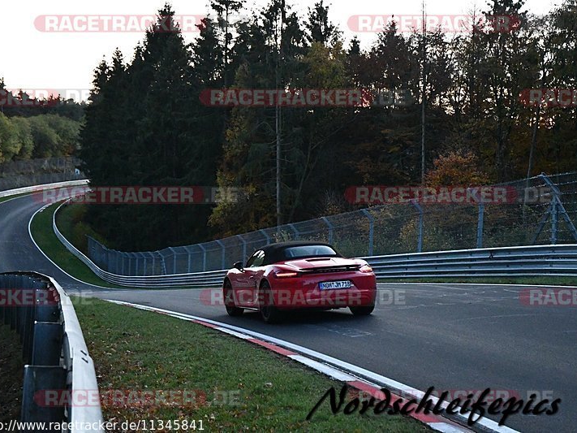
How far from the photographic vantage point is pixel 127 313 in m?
15.6

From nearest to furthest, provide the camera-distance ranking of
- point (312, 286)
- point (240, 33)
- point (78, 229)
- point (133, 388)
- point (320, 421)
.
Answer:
1. point (320, 421)
2. point (133, 388)
3. point (312, 286)
4. point (240, 33)
5. point (78, 229)

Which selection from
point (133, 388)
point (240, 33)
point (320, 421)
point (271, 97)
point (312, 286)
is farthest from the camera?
point (240, 33)

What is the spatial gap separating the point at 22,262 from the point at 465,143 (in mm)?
36096

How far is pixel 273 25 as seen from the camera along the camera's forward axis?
52247mm

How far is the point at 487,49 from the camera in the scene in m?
43.0

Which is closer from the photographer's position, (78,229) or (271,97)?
(271,97)

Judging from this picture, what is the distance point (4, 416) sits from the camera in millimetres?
8512

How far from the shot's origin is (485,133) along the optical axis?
44453 millimetres

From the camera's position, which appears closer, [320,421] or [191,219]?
[320,421]

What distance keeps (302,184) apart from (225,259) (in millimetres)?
22931

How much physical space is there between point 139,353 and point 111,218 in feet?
221

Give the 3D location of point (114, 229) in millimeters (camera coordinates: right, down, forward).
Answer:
(-16845, 1254, 74761)

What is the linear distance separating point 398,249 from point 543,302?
35.1 ft

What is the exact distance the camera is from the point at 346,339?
10.1 meters

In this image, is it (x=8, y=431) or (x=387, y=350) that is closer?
(x=8, y=431)

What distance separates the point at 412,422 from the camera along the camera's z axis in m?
5.58

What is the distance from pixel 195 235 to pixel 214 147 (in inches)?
309

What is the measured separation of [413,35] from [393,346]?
39.7 m

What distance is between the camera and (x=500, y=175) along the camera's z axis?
1727 inches

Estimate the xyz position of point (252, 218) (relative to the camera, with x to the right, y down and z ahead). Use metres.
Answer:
(-2.55, 0.17, 55.24)

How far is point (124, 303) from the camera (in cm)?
2060

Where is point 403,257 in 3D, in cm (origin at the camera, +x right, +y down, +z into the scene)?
(336, 121, 2241)
